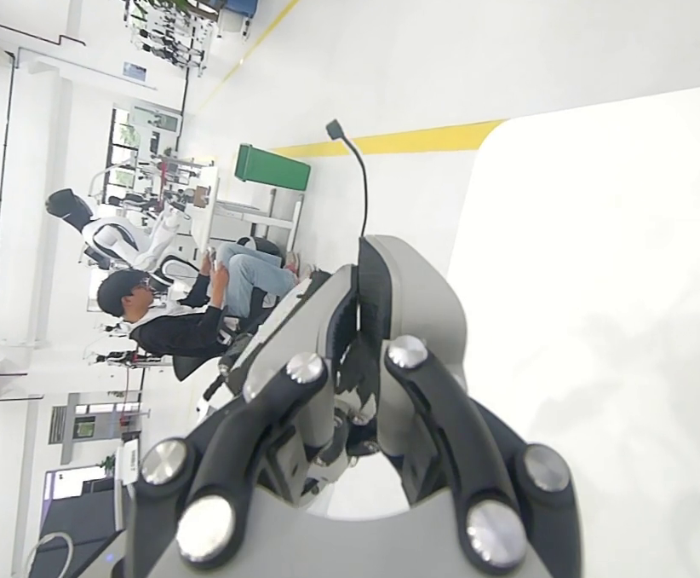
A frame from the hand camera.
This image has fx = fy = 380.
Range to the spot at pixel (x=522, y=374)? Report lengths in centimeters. approximately 39.2 cm
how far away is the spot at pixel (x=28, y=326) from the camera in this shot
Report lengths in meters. approximately 5.505 m
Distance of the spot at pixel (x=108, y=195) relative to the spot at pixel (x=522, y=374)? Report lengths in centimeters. approximately 642.4 cm
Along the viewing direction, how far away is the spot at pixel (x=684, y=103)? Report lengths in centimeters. approximately 29.1 cm
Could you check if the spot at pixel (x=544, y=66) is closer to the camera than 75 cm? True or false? false
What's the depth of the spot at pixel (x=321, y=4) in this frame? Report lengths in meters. approximately 2.759 m
